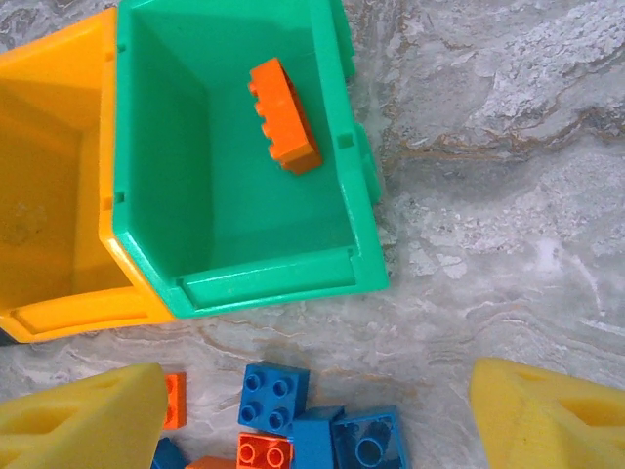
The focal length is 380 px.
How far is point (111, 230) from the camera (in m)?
0.183
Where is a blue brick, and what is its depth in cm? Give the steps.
Location: (274, 388)
Edge pixels: (242, 393), (305, 404)
Size in pixels = √((305 - 242)² + (404 - 393)²) = 64 px
Physical size ≈ 3.5 cm
Depth = focal length · physical size / size in pixels = 380 · 3.5 / 64 = 20.8 cm
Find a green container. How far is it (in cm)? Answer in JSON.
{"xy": [227, 232], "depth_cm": 24.8}
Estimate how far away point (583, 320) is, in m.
0.183
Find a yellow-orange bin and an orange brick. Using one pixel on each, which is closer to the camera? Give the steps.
Yellow-orange bin: at (63, 285), depth ≈ 26.5 cm
Orange brick: at (294, 149), depth ≈ 21.4 cm
Compare the depths: 21.4 < 26.5
Closer to the camera: orange brick
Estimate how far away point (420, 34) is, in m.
0.242
